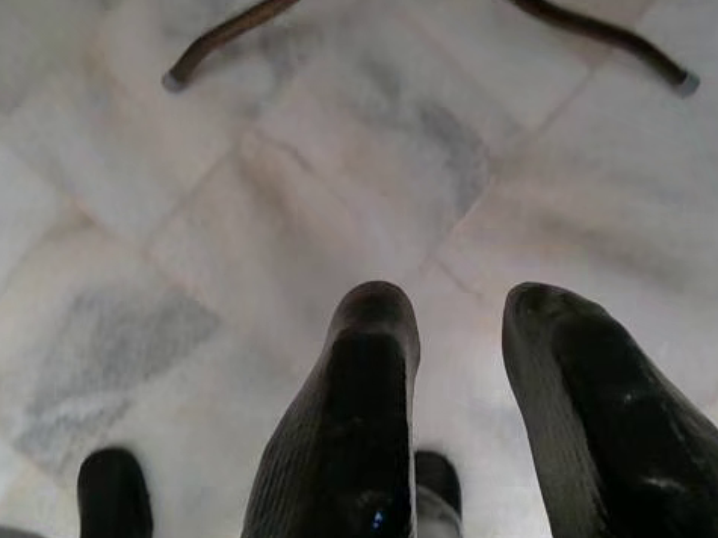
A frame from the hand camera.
[request] distance camera the surface at 167,46
(in millimetres)
[reply] 840 mm.
[request] What's the depth of the surface at 171,221 in this frame, in millimetres?
[reply] 748 mm.
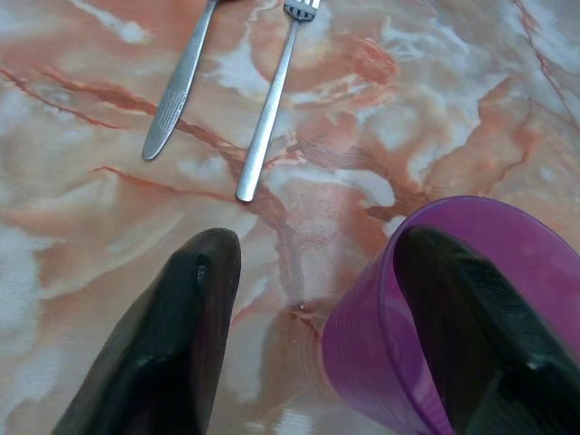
[request] distance camera the surface at 287,271
(in millimetres)
[reply] 177 mm.
[request] What's the depth of the surface at 542,27 in this frame, in millimetres?
[reply] 354 mm.
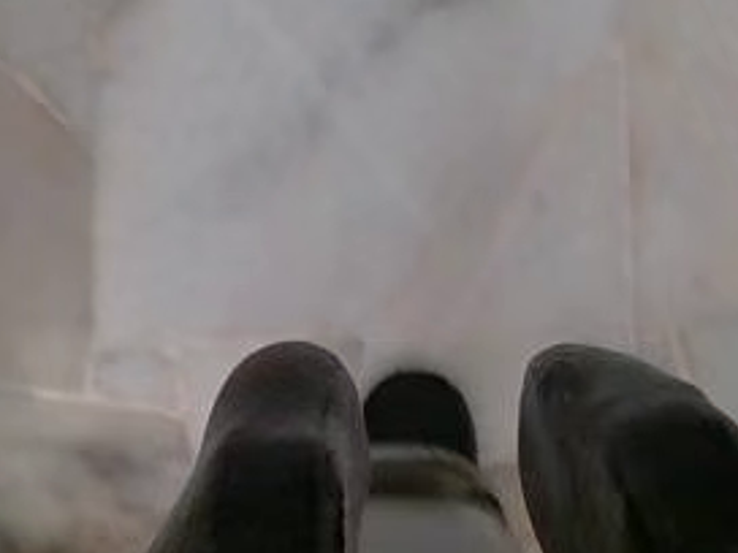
[request] distance camera the surface at 69,481
(in millimetres)
[reply] 672 mm.
[request] What's the depth of the surface at 229,139 in this frame, in millimetres?
[reply] 679 mm.
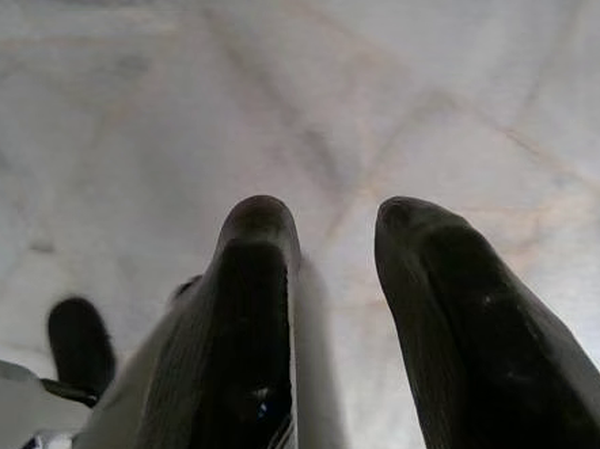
[request] distance camera the surface at 507,219
(in millimetres)
[reply] 663 mm.
[request] What's the depth of the tiled floor located at 116,63 in this frame, in millimetres?
[reply] 689 mm.
